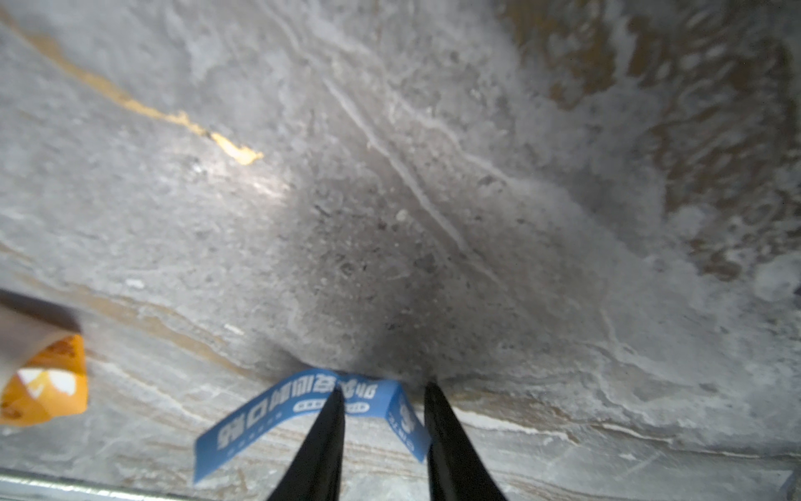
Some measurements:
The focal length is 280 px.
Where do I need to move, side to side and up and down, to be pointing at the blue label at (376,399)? Left: 0.2 inches, then up: 0.4 inches
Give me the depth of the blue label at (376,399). 3.3 inches
